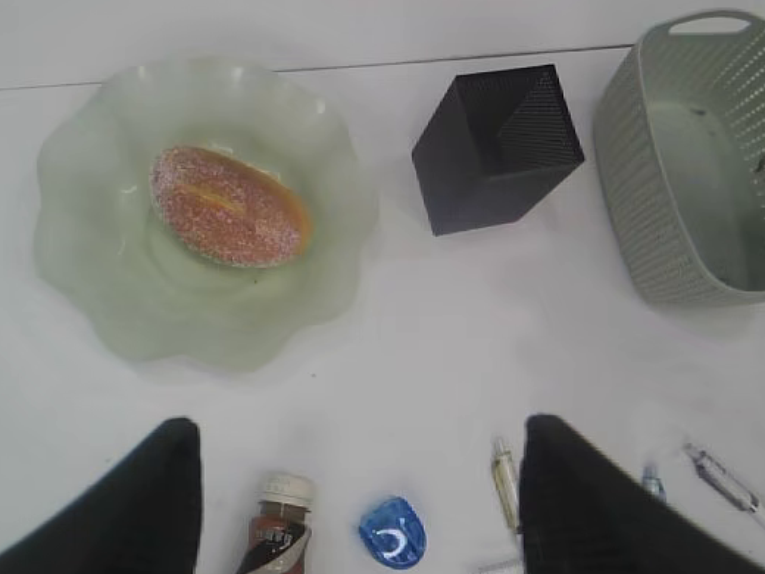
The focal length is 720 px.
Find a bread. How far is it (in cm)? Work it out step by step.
Position in the image: (225, 209)
Edge pixels: (150, 175), (306, 248)
Size in the image = sqrt((306 - 150)^2 + (248 - 175)^2) = 172 px
True size ≈ 11.4 cm
Distance = focal length * true size / size in the image = 720 * 11.4 / 172 = 47.7 cm
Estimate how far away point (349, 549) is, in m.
0.472
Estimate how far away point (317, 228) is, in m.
0.508
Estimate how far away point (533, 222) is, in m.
0.566
